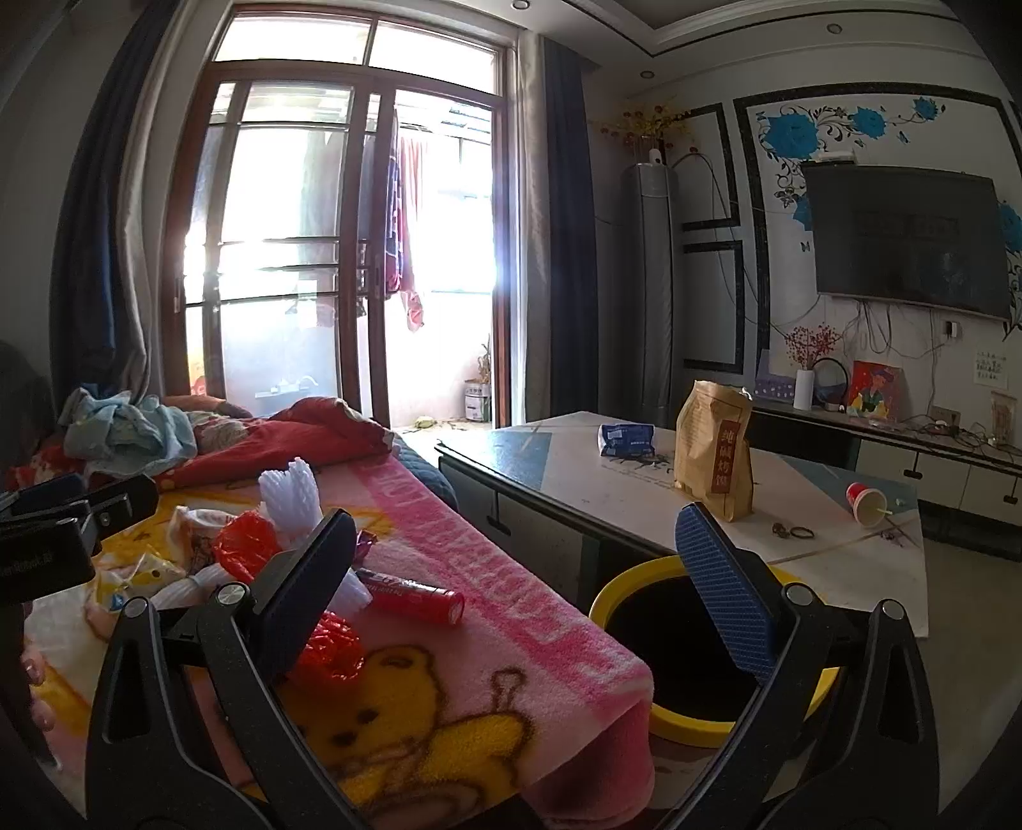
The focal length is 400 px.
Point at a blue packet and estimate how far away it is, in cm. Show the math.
Location: (626, 440)
Edge pixels: (597, 442), (653, 442)
Size in the image = 653 - 597 = 56 px
Actual size: about 16.0 cm
Distance from the camera = focal length * actual size / size in the image = 400 * 16.0 / 56 = 114.3 cm
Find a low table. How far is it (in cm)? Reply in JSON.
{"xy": [575, 486], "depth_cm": 87.6}
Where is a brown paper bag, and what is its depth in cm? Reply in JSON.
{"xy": [716, 446], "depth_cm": 66.6}
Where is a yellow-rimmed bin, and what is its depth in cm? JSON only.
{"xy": [697, 722], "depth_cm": 19.8}
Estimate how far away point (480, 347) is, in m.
3.05
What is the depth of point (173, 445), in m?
0.48
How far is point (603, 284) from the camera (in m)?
2.19
